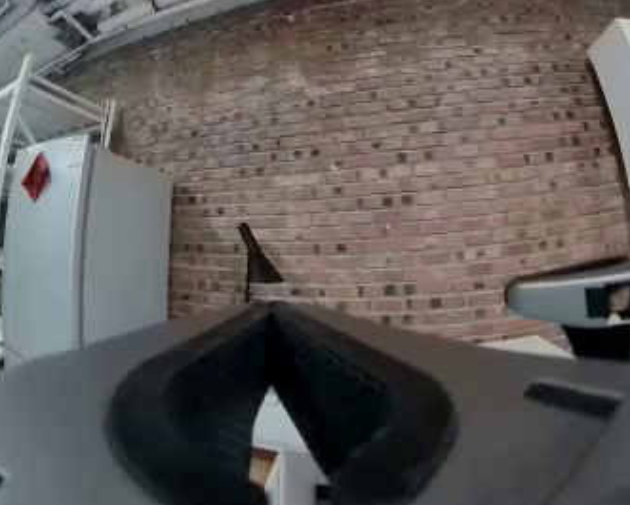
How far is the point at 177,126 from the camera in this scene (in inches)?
51.19

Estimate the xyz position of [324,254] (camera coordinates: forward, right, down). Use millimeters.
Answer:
(1215, 40, 9)

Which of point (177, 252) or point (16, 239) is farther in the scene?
point (177, 252)

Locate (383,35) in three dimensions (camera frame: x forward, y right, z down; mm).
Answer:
(1113, 371, -1002)

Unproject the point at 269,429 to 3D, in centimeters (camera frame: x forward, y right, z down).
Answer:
(67.3, -9.5, 42.8)

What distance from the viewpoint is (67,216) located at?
0.729 metres

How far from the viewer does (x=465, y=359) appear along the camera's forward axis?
0.257ft

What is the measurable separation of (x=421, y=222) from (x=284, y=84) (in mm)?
882

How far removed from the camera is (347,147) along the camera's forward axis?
1.177 metres

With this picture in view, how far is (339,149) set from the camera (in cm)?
118.2

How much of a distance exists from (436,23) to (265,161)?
1085mm

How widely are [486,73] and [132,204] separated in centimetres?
163.7

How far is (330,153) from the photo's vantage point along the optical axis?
1.188 m

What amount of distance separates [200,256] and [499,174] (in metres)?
1.357

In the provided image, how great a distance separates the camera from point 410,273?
1.168m

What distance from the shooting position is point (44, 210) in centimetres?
74.4

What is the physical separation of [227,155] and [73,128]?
1.080 meters

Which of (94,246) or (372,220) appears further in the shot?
(372,220)

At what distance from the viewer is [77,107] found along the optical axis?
3.522 ft

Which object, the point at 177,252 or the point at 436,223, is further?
the point at 177,252

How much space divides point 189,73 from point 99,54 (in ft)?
3.252
